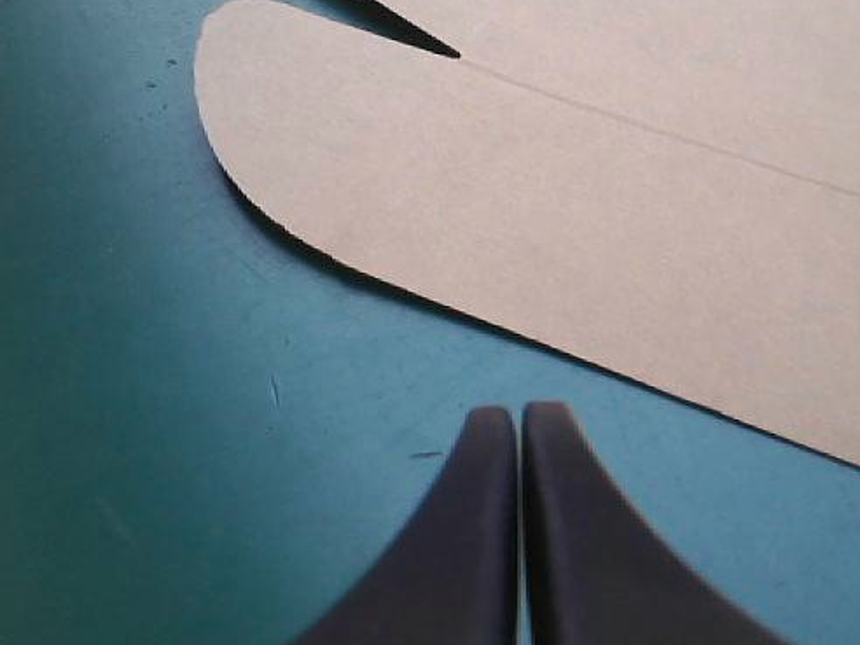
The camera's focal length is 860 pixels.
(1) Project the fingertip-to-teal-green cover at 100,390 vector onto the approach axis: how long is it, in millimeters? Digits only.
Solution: 130
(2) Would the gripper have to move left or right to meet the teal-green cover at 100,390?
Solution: left
